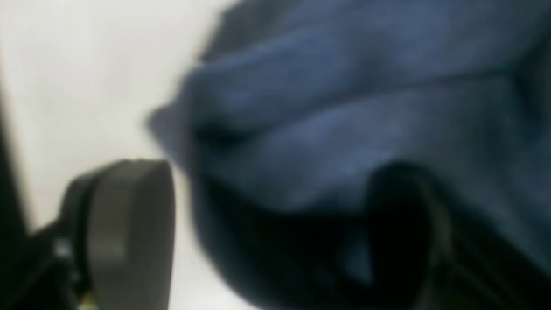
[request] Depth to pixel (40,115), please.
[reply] approx. 0.24 metres
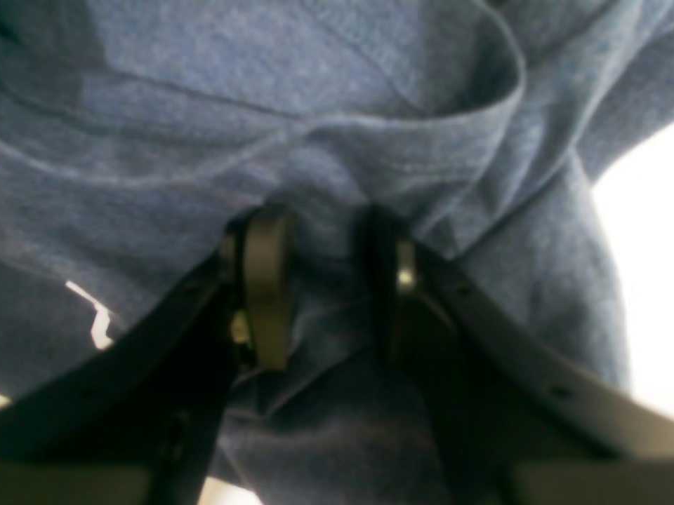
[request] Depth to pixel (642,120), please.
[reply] approx. 0.10 metres
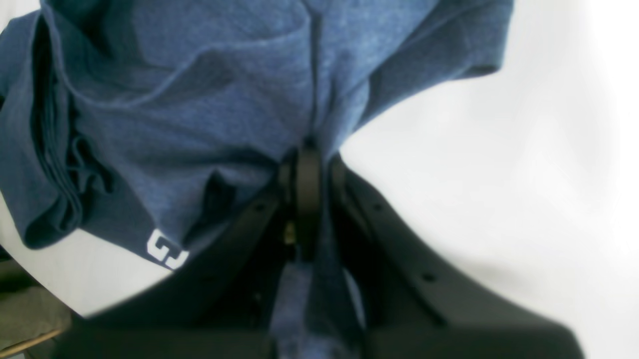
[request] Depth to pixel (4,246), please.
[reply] approx. 0.31 metres
